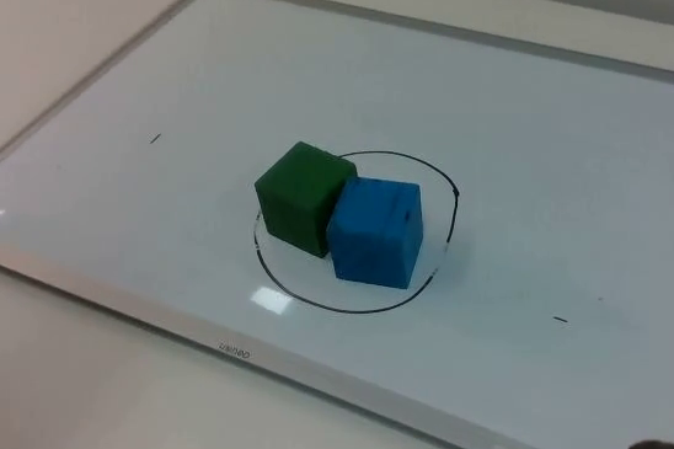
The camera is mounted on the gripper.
For my lab report, what is the width of the green cube @ 299,191? Give it in millimetres. Number only.
Answer:
53
How far apart, point to point, are the whiteboard @ 583,322 and the blue cube @ 375,228? Give it in millimetres. Number only.
Answer:
142
The blue cube @ 375,228 — depth? Give it in millimetres. Number only.
Answer:
453
